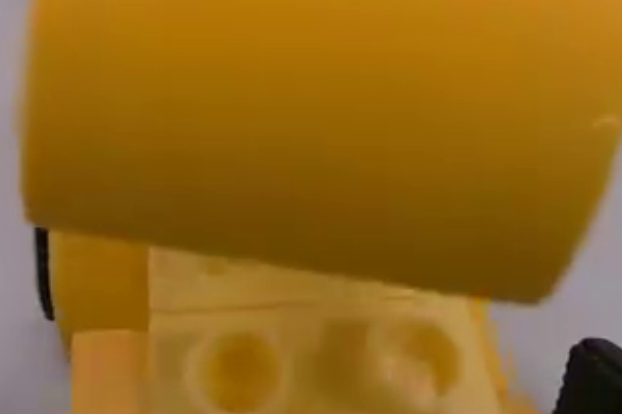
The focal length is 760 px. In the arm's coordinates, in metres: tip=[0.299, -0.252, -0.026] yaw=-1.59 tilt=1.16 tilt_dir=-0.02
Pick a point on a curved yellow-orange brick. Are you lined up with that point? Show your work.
Curved yellow-orange brick: pixel (325, 65)
Where the gripper would land, going straight down: (247, 385)
Gap right in the picture ≈ 0.003 m
Gap up in the picture ≈ -0.008 m, ignoring height (the point only appears above the landing spot because of the viewpoint)
Picture right, in the arm's axes = (cos(yaw), sin(yaw)) = (cos(-1.59), sin(-1.59)) = (-0.019, -1.000)
Picture up, in the arm's axes = (-sin(yaw), cos(yaw)) = (1.000, -0.019)
Move = gap right * picture right + gap up * picture up = 0.003 * (-0.019, -1.000) + (-0.008) * (1.000, -0.019) = (-0.008, -0.003) m
Target = tip + move = (0.299, -0.252) + (-0.008, -0.003) = (0.291, -0.255) m
Length of the move = sqrt((-0.008)^2 + (-0.003)^2) = 0.009 m
Lined up (within 0.02 m)? 0.009 < 0.02, so yes
